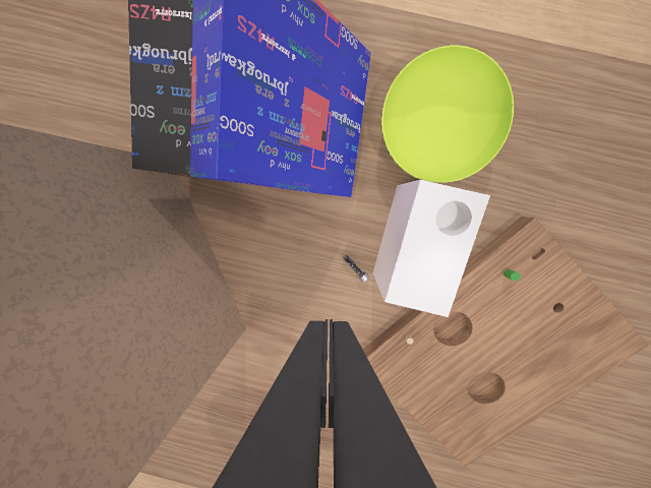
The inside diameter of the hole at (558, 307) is 0.9 centimeters.
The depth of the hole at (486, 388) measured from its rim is 1.1 centimeters.
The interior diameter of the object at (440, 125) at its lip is 9.8 centimeters.
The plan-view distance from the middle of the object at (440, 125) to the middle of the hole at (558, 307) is 19.6 centimeters.
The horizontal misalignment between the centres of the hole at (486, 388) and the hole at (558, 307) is 10.0 centimeters.
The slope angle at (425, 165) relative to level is 29 degrees.
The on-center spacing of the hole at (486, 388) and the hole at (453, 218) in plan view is 18.1 centimeters.
